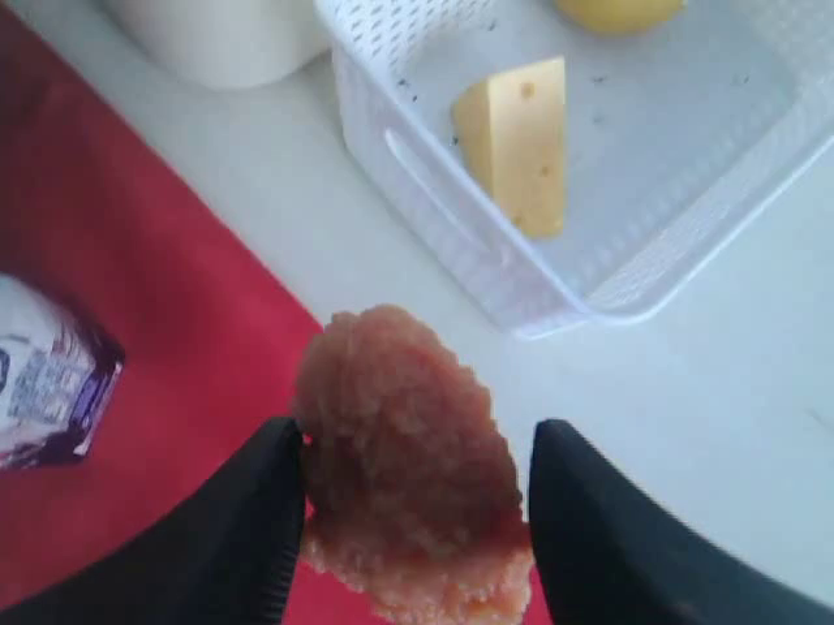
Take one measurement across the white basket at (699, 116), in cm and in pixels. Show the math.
Actual size ~ 15.4 cm
Edges: (365, 168), (802, 168)
Size in pixels = 802 - 365 = 437 px
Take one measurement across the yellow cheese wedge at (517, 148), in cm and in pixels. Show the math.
Actual size ~ 4.2 cm
Edges: (463, 148), (563, 148)
Size in pixels = 563 - 463 = 100 px
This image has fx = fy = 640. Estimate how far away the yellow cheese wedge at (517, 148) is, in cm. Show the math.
Distance = focal length * actual size / size in pixels = 640 * 4.2 / 100 = 26.9 cm
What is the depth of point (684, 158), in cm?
29.4
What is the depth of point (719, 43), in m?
0.311
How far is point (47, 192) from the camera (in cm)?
25.4
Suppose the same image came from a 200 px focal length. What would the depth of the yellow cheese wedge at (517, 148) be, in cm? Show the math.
Distance = focal length * actual size / size in pixels = 200 * 4.2 / 100 = 8.4 cm
